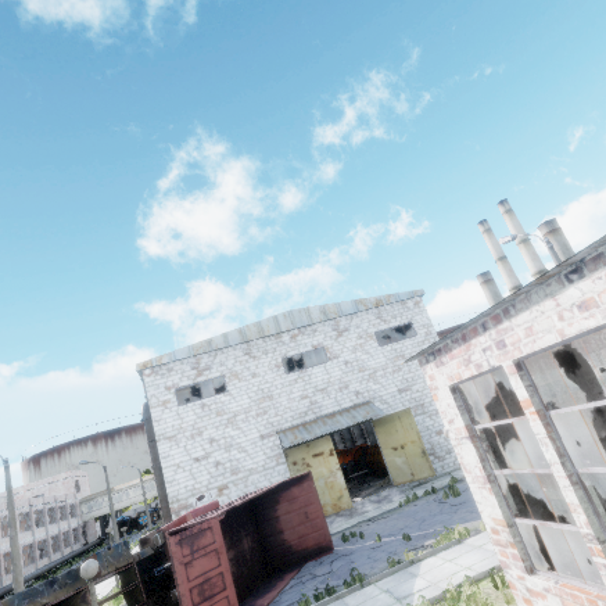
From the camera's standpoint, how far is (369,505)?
955 inches

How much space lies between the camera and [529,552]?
7257 millimetres

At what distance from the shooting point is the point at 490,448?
7.81 metres

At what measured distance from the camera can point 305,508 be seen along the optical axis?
719 inches

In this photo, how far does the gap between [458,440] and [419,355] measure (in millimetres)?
1685

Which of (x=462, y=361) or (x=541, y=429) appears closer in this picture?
(x=541, y=429)

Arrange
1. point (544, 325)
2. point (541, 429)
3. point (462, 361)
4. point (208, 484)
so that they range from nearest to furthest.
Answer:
point (544, 325) < point (541, 429) < point (462, 361) < point (208, 484)

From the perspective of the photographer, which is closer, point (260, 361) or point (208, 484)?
point (208, 484)

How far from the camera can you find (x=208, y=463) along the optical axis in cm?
2478

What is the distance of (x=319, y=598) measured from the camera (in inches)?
501

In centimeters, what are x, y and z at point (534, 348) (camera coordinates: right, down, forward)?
(307, 61, 580)

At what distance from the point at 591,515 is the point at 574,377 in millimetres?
4082

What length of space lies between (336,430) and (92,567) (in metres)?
19.2

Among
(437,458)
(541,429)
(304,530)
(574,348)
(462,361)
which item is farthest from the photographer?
(437,458)

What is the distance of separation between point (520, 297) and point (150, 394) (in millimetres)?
23458

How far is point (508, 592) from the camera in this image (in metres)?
8.92

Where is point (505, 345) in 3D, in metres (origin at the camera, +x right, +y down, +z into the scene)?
(2.92, 0.63, 6.33)

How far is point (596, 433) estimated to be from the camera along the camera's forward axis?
343 inches

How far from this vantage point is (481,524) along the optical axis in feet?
45.7

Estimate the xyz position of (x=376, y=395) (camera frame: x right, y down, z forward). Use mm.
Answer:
(4600, 5811, 27675)

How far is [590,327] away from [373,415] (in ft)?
71.2

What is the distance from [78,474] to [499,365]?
84.7 meters

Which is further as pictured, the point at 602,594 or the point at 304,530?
the point at 304,530
